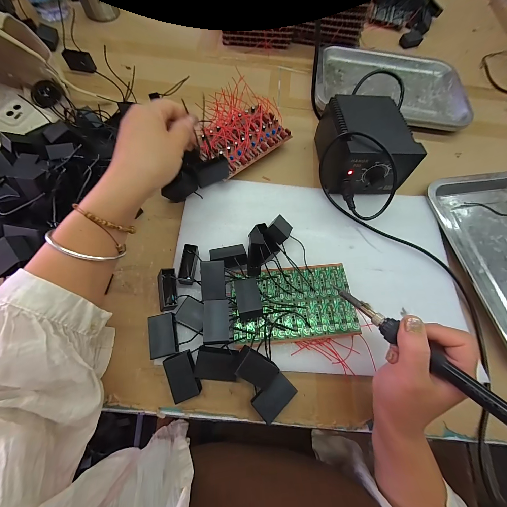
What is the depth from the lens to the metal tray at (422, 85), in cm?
47.8
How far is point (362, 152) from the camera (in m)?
0.31
